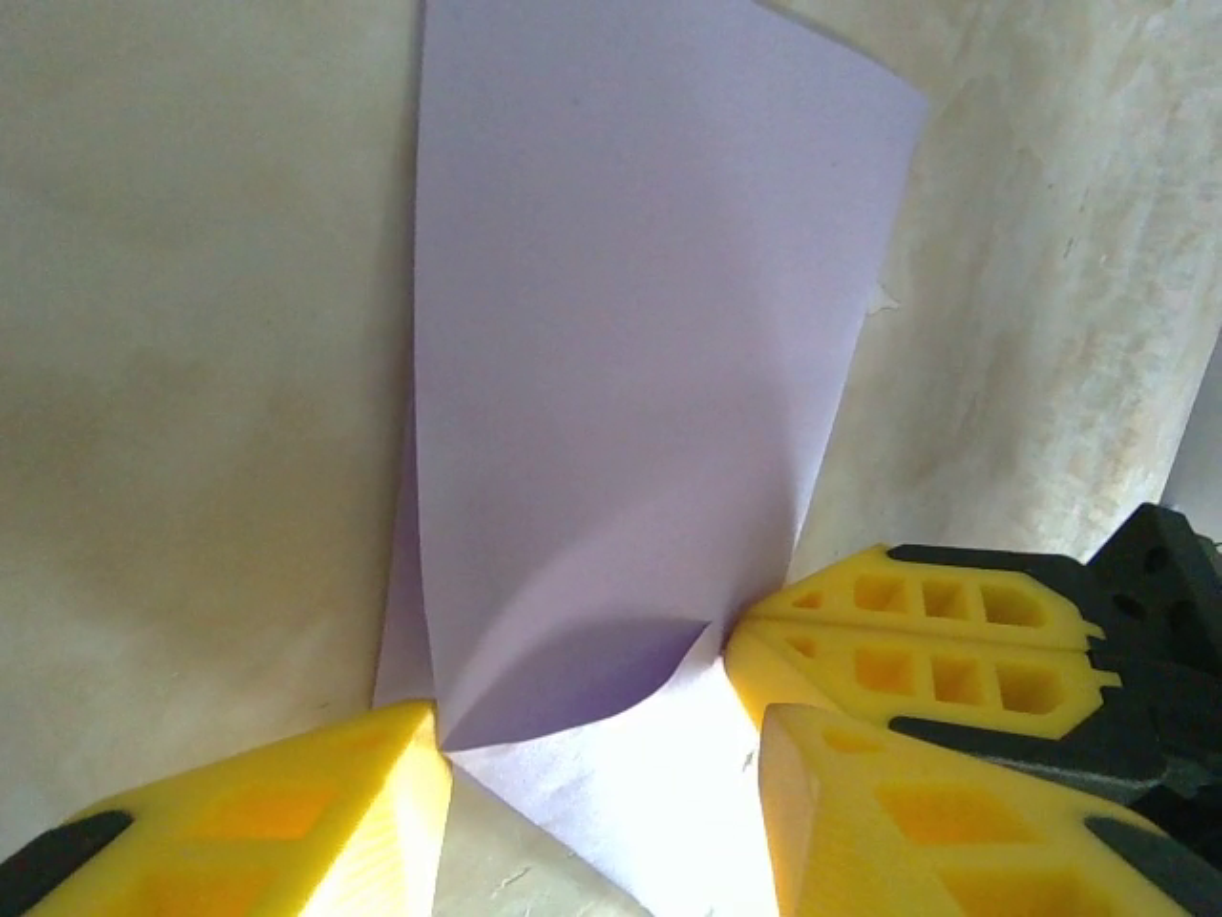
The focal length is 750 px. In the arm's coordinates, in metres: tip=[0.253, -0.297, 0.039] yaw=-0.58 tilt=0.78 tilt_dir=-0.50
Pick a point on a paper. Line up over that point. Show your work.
Paper: at (659, 182)
Going straight down, the gripper lands at: (485, 651)
Error right in the image ~ 0.032 m
Error up in the image ~ 0.064 m
Image right, in the arm's axes = (cos(yaw), sin(yaw)) = (cos(-0.58), sin(-0.58)) = (0.836, -0.548)
Image up, in the arm's axes = (-sin(yaw), cos(yaw)) = (0.548, 0.836)
Move = error right * image right + error up * image up = 0.032 * (0.836, -0.548) + 0.064 * (0.548, 0.836) = (0.062, 0.036) m
New position = tip + move = (0.253, -0.297) + (0.062, 0.036) = (0.315, -0.261) m
Distance to move = sqrt(0.062**2 + 0.036**2) = 0.072 m
Lined up to begin with (within 0.02 m)? 0.072 >= 0.02, so no
